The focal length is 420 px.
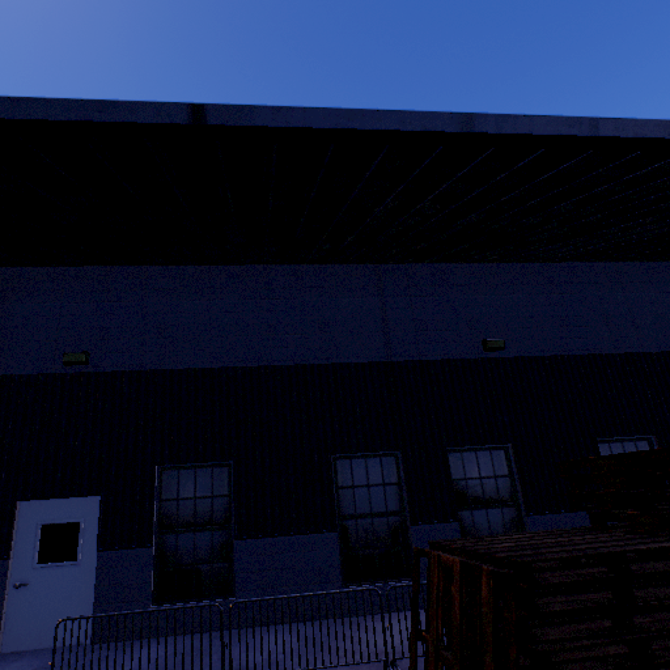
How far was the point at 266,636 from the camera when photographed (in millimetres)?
6613

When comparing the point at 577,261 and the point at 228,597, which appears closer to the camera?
the point at 228,597

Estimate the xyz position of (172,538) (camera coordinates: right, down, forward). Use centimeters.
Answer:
(-314, 393, 759)

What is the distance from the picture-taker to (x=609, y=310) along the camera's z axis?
434 inches

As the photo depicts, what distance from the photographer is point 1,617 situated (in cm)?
656

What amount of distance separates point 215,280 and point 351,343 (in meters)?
3.45

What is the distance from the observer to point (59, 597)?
6876 millimetres

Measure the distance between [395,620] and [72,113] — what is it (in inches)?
330

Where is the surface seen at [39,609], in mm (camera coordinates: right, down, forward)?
(-5253, 4880, 6761)

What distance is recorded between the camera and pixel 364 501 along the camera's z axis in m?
8.44

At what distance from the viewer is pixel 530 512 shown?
8.77 m

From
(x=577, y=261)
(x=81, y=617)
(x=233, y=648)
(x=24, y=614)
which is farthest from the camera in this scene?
(x=577, y=261)

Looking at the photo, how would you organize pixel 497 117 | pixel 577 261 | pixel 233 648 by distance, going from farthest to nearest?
1. pixel 577 261
2. pixel 233 648
3. pixel 497 117

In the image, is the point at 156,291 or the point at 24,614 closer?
the point at 24,614

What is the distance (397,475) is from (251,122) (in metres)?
7.33

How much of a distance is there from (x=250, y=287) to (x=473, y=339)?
5351mm

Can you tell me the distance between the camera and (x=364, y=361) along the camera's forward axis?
9.45 metres

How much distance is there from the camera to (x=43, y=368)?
826 cm

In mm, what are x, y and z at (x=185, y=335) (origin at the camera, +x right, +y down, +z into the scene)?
(-3302, 37, 9011)

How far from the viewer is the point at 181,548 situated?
7547mm

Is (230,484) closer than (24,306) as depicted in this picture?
Yes

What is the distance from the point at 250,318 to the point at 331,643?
251 inches

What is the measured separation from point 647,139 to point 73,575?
33.4 feet
